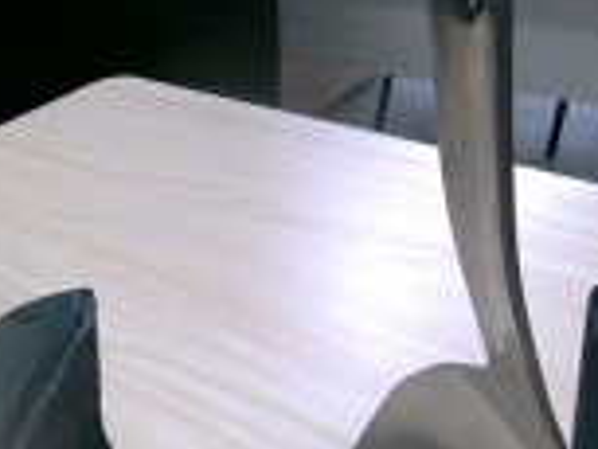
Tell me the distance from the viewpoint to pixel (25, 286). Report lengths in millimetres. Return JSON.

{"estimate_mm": 420}

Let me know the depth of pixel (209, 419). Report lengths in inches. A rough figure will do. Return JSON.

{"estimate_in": 13}

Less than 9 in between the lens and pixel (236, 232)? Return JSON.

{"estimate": false}

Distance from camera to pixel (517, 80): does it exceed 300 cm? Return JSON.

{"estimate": false}

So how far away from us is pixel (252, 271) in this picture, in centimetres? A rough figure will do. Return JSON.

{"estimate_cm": 41}

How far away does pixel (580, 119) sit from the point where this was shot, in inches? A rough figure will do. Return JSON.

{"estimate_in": 74}

